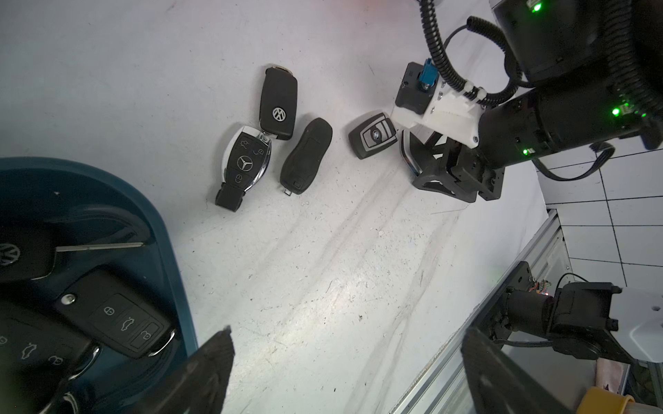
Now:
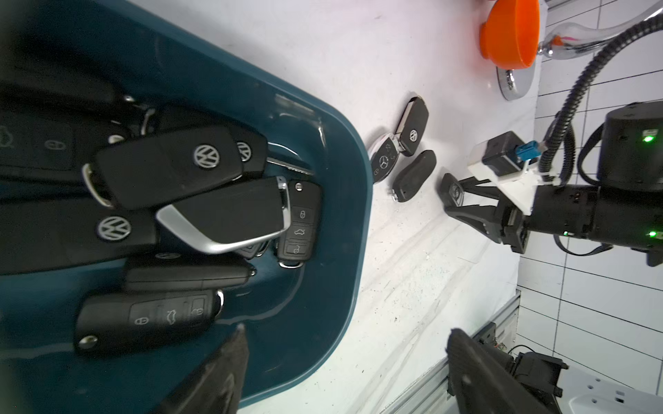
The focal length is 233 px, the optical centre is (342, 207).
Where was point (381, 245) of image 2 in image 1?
[300, 249]
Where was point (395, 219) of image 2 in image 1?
[309, 213]
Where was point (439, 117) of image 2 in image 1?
[325, 72]
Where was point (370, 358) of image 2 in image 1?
[340, 373]
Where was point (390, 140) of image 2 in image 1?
[245, 134]
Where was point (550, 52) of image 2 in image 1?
out of view
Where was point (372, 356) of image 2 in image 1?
[342, 371]
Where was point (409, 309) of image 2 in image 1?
[377, 299]
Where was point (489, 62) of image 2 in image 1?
out of view
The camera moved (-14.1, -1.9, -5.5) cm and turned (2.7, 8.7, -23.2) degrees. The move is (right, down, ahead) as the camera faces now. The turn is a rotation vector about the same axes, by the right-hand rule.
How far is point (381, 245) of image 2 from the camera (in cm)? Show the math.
In image 1: (300, 249)
Lens distortion: small
Without the rotation = (300, 249) rotated by (-2.7, -8.7, 23.2) degrees = (246, 234)
Disparity in x = 246 - 381 = -135 px
Pixels from centre = 246 - 342 = -96 px
Depth = (focal length * move right - pixels from centre * move ahead) / disparity = (233 * (-14.1) - (-96) * (-5.5)) / (-135) = (-3285.3 - 528) / (-135) = -3813.3 / (-135) = 28.2 cm
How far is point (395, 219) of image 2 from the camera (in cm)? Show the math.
In image 1: (309, 213)
Lens distortion: small
Without the rotation = (309, 213) rotated by (-2.7, -8.7, 23.2) degrees = (271, 203)
Disparity in x = 271 - 395 = -124 px
Pixels from centre = 271 - 342 = -71 px
Depth = (focal length * move right - pixels from centre * move ahead) / disparity = (233 * (-14.1) - (-71) * (-5.5)) / (-124) = (-3285.3 - 390.5) / (-124) = -3675.8 / (-124) = 29.6 cm
